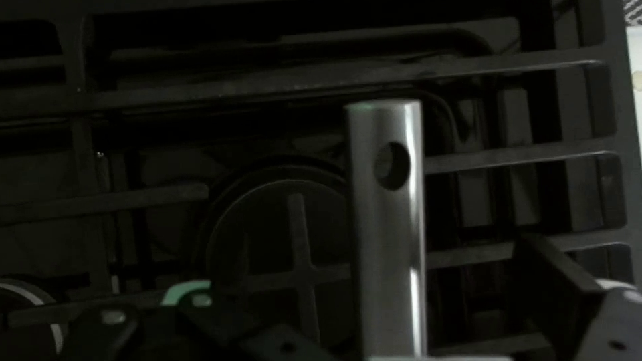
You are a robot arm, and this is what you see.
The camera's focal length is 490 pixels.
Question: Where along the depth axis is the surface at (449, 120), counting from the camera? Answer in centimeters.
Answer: 31.9 centimeters

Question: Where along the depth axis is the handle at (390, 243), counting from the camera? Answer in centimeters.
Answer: 15.5 centimeters

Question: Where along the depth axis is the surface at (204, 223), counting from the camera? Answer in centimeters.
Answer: 29.2 centimeters

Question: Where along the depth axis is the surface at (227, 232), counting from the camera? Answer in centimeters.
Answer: 28.8 centimeters

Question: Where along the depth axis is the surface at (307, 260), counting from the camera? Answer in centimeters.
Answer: 25.3 centimeters

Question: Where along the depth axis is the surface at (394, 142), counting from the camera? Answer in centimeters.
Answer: 14.7 centimeters

